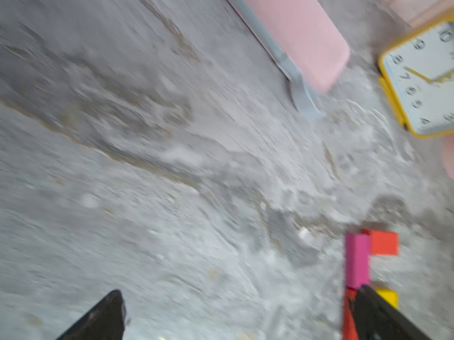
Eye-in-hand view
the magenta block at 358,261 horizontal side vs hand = right
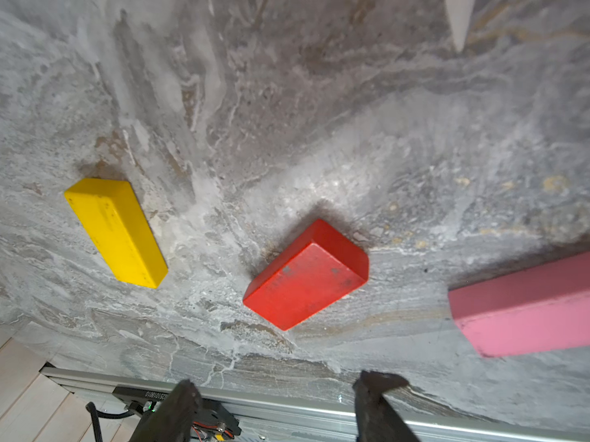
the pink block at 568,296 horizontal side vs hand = right
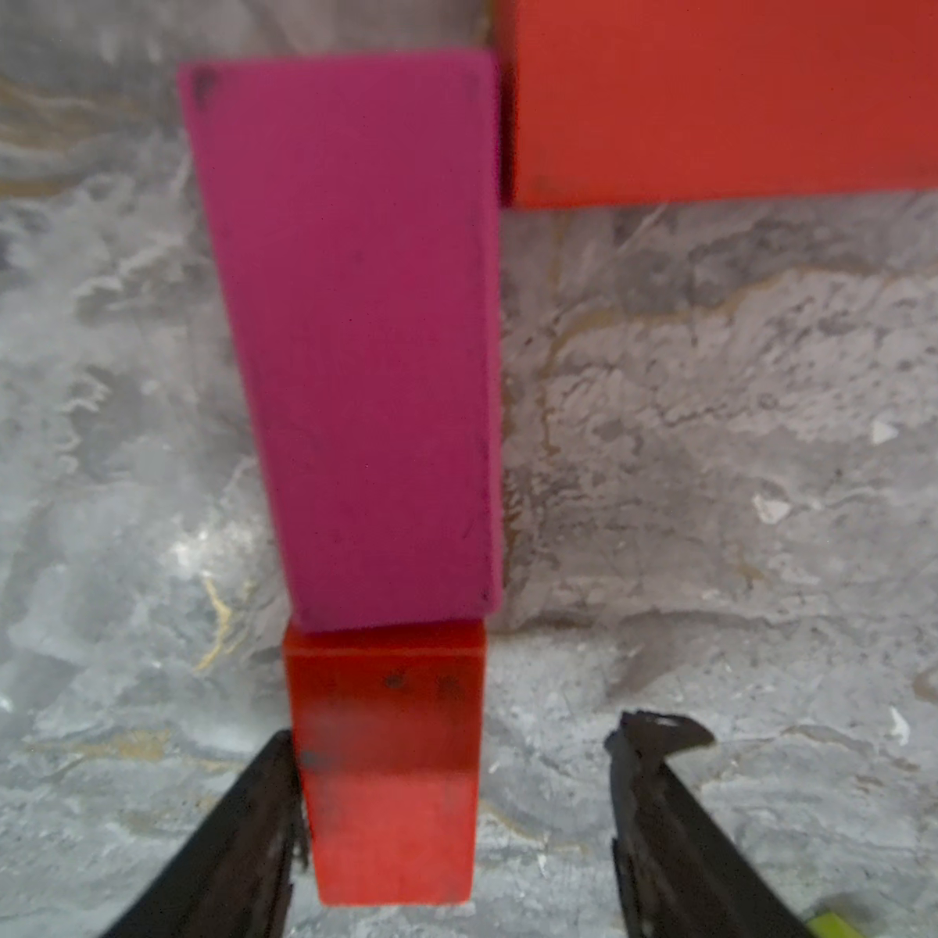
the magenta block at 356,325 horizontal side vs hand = left
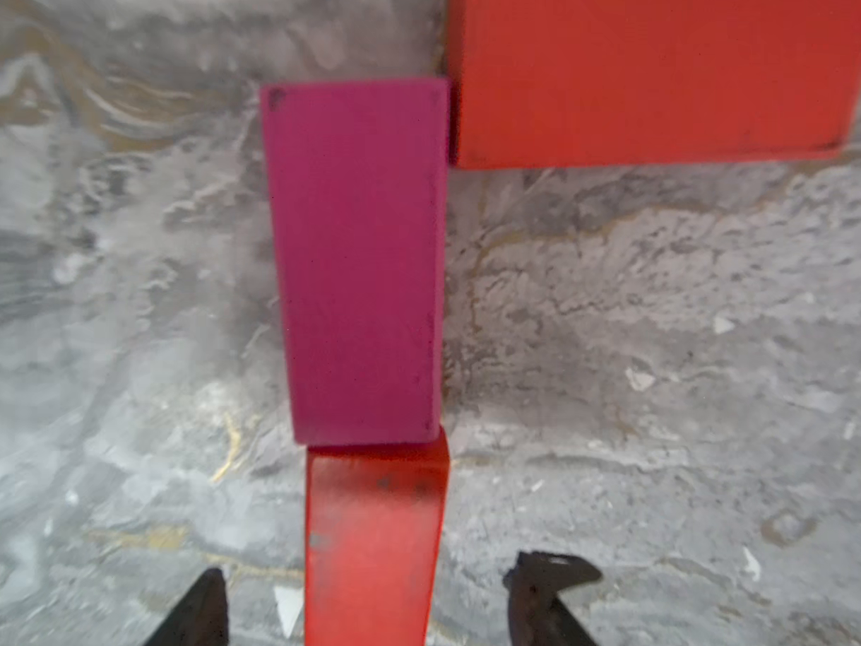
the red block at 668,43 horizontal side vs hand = right
